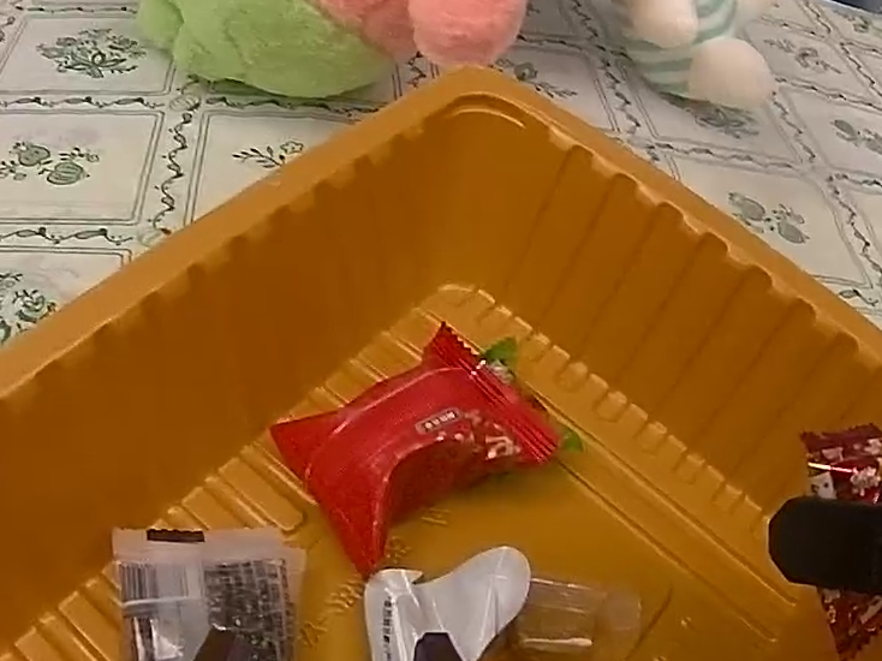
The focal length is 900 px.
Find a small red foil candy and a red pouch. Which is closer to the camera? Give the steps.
Small red foil candy: pixel (847, 462), depth: about 17.4 cm
Red pouch: pixel (447, 424), depth: about 23.1 cm
Depths: 17.4 < 23.1
Closer to the camera: small red foil candy
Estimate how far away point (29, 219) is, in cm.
30.8
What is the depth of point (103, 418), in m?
0.21
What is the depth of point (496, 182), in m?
0.28
